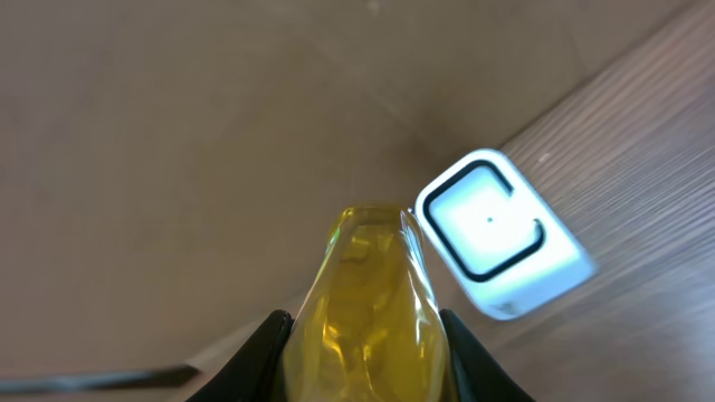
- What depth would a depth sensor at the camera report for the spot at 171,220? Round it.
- About 34 cm.
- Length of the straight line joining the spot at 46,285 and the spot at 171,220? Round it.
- About 16 cm.
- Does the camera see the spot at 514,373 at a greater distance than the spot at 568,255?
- Yep.
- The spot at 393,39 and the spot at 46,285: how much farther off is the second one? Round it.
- About 11 cm.
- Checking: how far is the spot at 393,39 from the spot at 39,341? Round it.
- About 55 cm.
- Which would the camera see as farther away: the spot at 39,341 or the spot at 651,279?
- The spot at 39,341.
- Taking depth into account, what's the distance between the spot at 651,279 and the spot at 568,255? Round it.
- About 8 cm.
